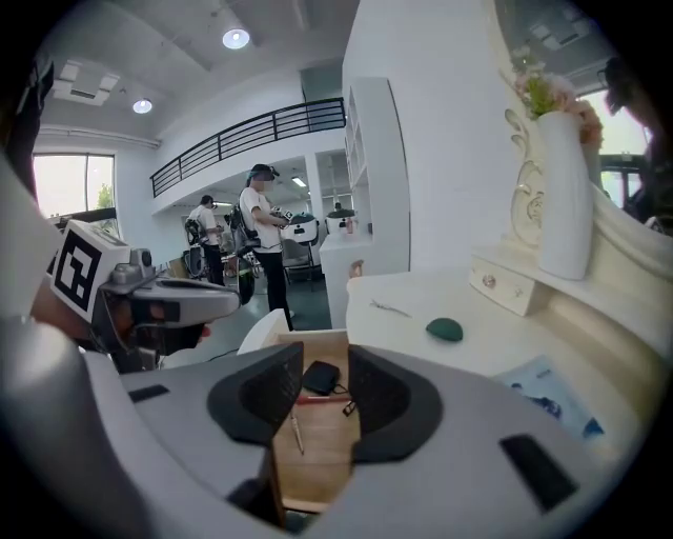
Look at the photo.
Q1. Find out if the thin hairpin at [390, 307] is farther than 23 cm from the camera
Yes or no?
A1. Yes.

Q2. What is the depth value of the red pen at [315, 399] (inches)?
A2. 9.9 in.

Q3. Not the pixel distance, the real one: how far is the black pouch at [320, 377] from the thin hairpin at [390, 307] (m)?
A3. 0.201 m.

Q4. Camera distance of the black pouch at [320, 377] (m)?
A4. 0.289 m.

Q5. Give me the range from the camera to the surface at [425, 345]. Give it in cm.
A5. 18.9 cm.

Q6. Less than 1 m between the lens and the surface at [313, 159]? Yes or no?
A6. No.

